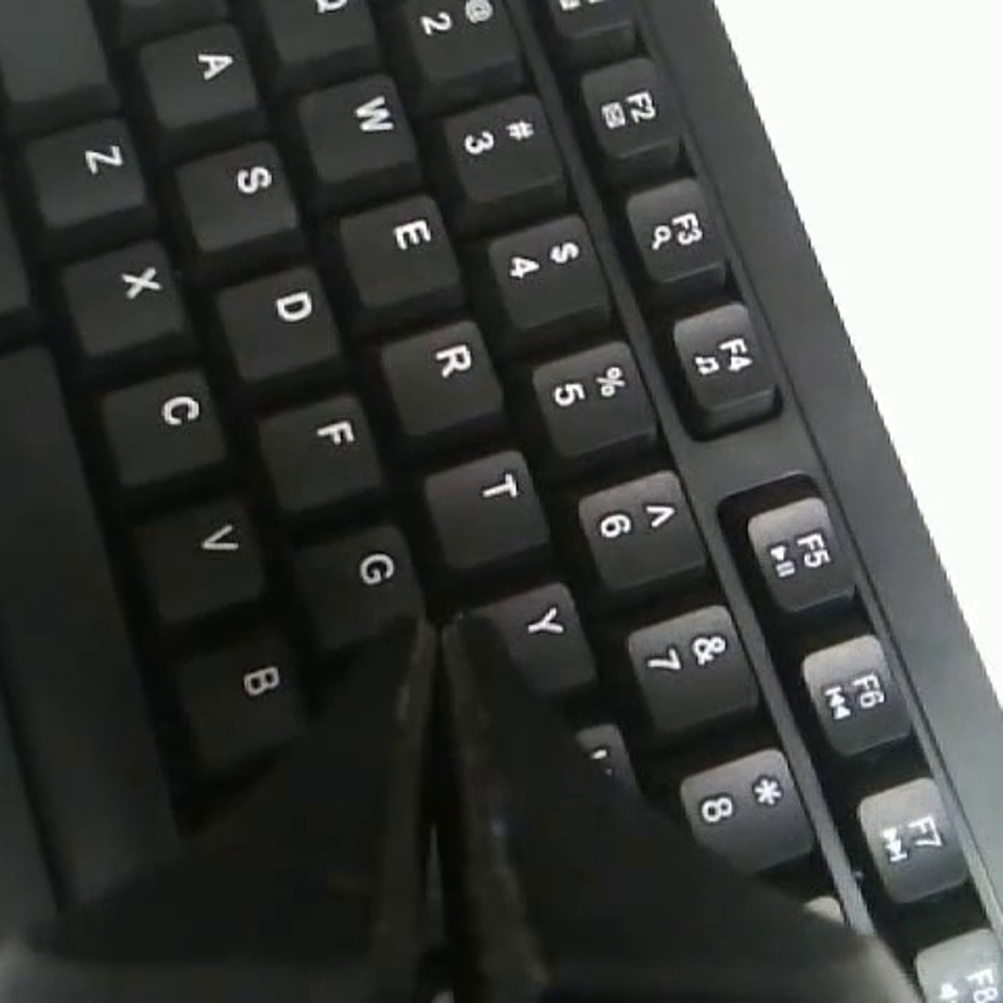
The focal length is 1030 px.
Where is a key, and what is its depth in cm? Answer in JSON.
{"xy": [744, 805], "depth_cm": 13.1}
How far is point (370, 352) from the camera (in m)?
0.142
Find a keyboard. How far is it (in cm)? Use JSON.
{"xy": [239, 335], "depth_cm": 14.1}
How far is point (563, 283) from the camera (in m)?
0.143
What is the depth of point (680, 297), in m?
0.145
